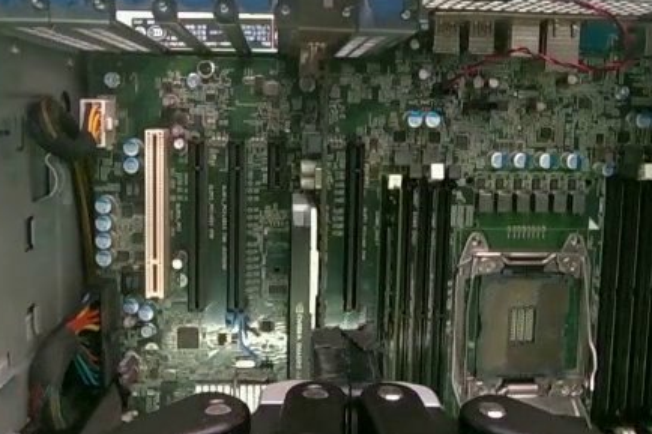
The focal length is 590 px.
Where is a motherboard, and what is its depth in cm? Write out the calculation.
Location: (403, 197)
Edge pixels: (95, 216), (604, 207)
Size in pixels = √((604 - 95)² + (216 - 207)²) = 509 px
Physical size ≈ 27.3 cm
Distance from the camera = focal length × physical size / size in pixels = 590 × 27.3 / 509 = 31.6 cm
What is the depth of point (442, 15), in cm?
28.2
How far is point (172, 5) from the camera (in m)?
0.196
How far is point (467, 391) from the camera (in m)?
0.325
